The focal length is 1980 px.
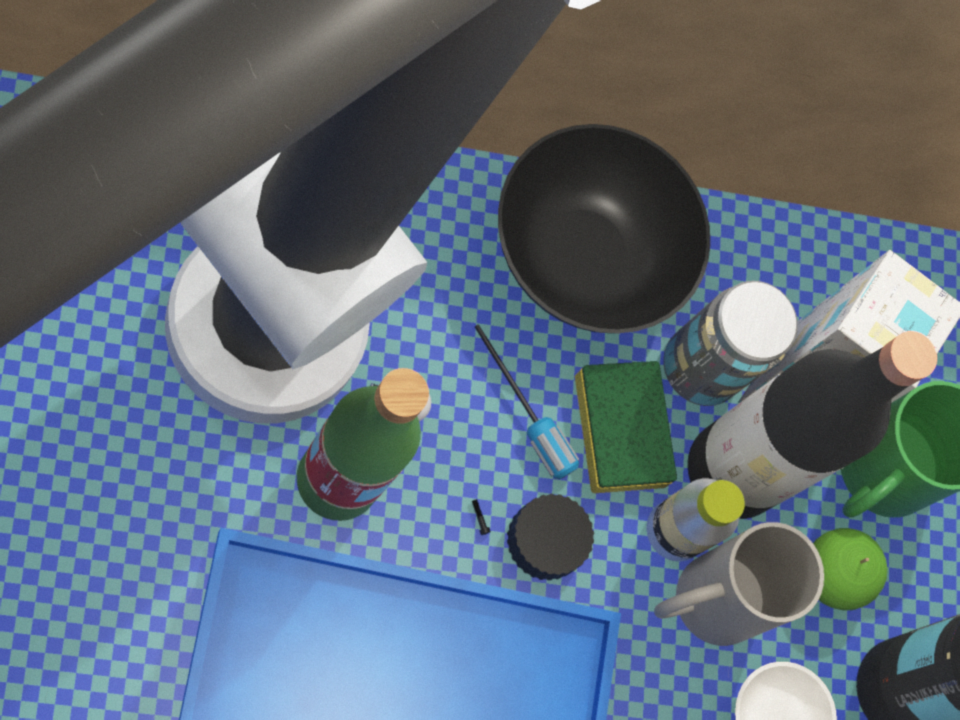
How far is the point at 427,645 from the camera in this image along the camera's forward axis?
4.514 feet

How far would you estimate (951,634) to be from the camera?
1316mm

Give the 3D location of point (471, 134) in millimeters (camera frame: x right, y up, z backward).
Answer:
(-8, 215, -1884)

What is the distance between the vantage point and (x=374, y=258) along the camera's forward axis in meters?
1.198

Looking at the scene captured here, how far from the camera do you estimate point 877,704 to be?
1418mm

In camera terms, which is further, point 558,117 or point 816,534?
point 558,117

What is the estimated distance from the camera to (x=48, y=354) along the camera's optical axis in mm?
1373

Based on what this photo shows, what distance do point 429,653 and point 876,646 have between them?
1.099ft

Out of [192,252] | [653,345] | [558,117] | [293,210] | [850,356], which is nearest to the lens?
[293,210]

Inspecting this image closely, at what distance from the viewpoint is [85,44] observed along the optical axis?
176.2 cm

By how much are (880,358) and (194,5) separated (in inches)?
21.68

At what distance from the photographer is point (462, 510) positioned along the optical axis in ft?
4.635

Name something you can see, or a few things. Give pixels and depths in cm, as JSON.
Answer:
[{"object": "jar", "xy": [730, 343], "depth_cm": 137.0}, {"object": "bottle", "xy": [363, 446], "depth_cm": 123.8}]

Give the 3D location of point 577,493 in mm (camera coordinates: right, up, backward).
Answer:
(71, -97, -1437)

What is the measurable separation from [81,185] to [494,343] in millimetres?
680

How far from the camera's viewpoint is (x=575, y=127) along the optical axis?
4.784 feet

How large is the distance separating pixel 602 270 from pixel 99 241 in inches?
28.33

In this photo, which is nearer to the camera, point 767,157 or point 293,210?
point 293,210
